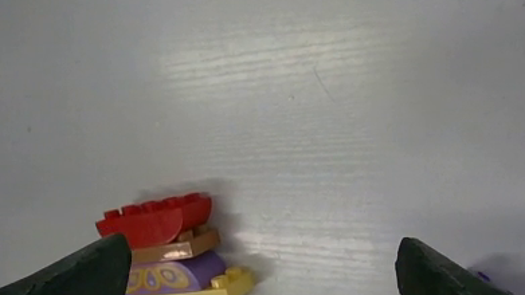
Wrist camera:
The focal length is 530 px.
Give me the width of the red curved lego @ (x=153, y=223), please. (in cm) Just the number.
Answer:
2.5
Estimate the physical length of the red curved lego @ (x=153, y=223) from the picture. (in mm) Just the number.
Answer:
67
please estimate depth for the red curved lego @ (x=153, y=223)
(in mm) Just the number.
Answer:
293
